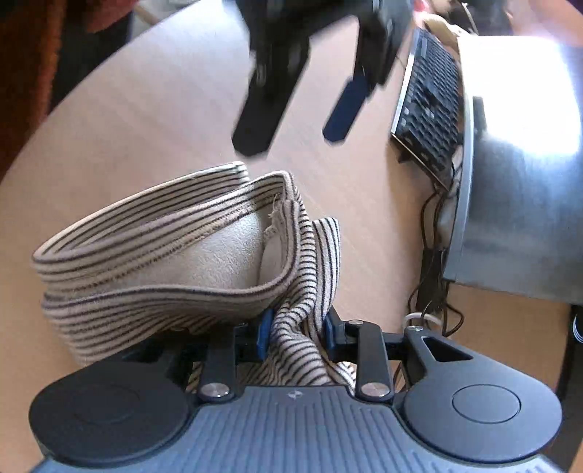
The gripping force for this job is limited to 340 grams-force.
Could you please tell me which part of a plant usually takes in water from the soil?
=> The roots
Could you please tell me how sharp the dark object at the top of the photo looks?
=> The dark object at the top looks blurry and out of focus.
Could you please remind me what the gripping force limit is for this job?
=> The gripping force limit for this job is 340 grams-force.
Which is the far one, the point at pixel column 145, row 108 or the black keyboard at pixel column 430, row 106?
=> The black keyboard.
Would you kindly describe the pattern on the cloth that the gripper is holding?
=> Thin dark and light stripes
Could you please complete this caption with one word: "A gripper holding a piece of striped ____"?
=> Fabric
